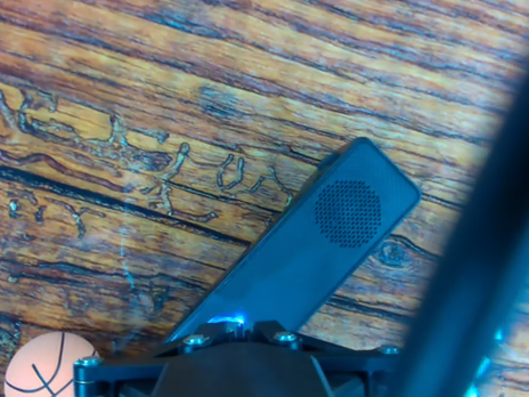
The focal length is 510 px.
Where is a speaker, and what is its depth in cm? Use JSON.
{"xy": [357, 197], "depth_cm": 32.9}
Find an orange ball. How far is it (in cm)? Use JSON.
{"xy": [40, 364], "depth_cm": 31.4}
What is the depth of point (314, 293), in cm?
33.1
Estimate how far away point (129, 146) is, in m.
0.359
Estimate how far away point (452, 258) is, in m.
0.405
